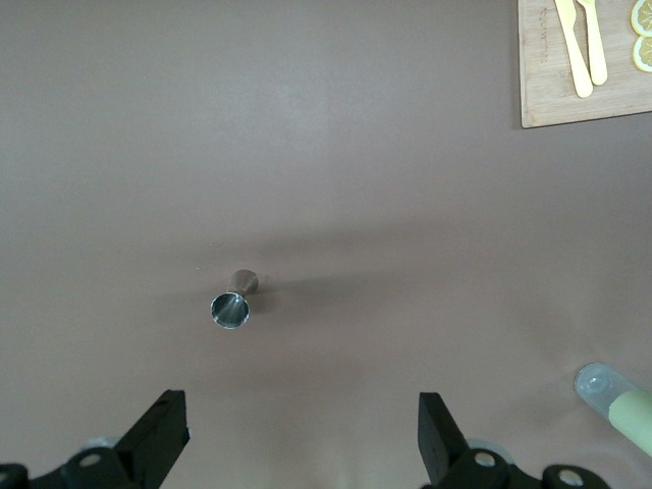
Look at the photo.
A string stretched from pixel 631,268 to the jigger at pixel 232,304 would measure 63.2 cm.
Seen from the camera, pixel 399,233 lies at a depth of 60.1 cm.
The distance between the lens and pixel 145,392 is 63.4 cm.
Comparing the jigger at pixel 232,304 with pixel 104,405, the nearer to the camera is the jigger at pixel 232,304.
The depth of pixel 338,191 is 58.0 cm.
